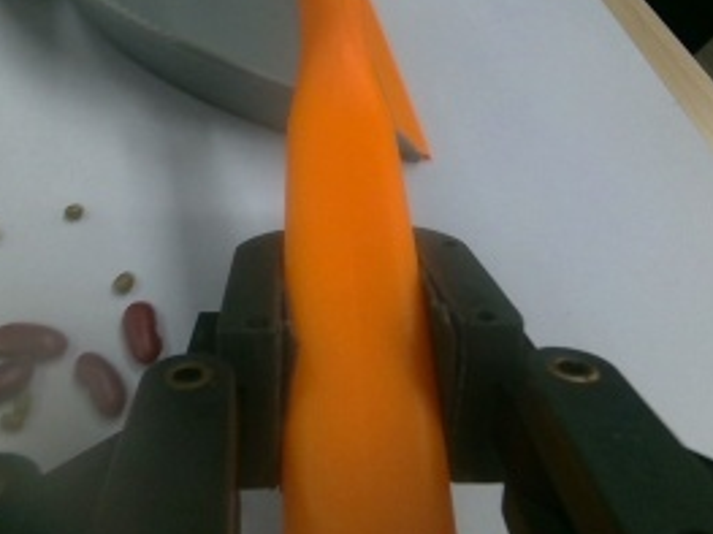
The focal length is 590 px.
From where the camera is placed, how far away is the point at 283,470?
0.08 m

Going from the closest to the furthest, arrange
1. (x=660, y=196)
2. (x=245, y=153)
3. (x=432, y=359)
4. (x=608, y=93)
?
(x=432, y=359)
(x=245, y=153)
(x=660, y=196)
(x=608, y=93)

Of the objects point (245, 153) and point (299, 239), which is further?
point (245, 153)

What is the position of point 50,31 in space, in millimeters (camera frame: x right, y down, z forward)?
(-105, -81, 188)

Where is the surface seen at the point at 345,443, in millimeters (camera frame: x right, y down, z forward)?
(-2, 22, 74)

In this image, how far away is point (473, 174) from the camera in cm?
22.6

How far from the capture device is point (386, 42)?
0.836 ft

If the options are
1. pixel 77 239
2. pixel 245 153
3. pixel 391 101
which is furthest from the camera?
pixel 391 101

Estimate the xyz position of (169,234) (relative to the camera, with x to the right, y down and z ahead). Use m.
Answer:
(-0.053, -0.009, 0.161)

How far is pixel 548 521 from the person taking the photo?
6.7 cm

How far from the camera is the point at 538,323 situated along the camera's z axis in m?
0.19

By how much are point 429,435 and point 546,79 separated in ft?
0.83

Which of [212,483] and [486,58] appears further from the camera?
[486,58]

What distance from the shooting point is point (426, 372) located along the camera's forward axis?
0.08 meters

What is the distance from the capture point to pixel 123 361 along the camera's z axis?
0.14 metres

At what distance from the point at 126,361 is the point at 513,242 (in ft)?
0.45

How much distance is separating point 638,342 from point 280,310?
0.16 meters

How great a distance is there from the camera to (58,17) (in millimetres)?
193

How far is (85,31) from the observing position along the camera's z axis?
19.4cm

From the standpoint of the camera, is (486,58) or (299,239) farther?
(486,58)

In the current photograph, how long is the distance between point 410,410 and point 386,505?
12mm

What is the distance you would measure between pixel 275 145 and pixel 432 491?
0.15m

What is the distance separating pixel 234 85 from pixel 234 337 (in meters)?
0.13
